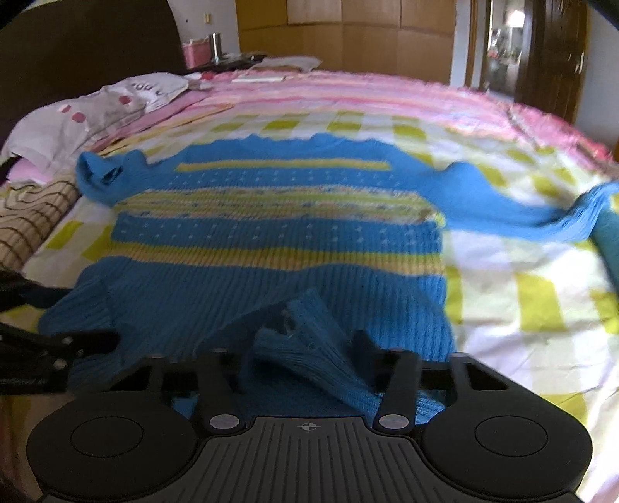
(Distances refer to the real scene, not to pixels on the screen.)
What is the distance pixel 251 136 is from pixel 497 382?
1.415 ft

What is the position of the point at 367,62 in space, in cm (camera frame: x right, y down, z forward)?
(43.2, -155.2, 175.1)

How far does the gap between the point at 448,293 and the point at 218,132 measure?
46.9 centimetres

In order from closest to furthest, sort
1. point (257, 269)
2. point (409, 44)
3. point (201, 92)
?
point (257, 269), point (201, 92), point (409, 44)

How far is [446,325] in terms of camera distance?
6.60 inches

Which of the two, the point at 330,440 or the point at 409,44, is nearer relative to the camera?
the point at 330,440

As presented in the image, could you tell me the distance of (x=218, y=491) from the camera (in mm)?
36

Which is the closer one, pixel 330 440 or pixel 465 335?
pixel 330 440

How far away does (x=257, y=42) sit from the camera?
1.779 meters

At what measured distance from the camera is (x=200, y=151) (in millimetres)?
378

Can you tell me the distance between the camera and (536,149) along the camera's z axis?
0.448 meters

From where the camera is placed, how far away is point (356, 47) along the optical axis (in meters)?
1.678

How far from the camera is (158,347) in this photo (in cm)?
16.9

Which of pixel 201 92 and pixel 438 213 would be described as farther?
pixel 201 92

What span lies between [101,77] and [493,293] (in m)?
1.345

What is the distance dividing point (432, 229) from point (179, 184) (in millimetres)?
293

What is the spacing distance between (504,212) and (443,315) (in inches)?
6.94

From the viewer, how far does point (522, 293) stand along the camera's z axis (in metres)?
0.200

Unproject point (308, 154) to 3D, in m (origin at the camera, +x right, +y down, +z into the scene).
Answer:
(-0.002, -0.147, 0.356)

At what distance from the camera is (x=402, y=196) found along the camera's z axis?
0.915 feet

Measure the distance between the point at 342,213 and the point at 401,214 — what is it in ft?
0.183

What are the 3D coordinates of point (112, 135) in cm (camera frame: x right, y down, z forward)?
(-48.4, -32.4, 53.1)

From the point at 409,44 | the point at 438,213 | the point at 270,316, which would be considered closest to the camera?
the point at 270,316
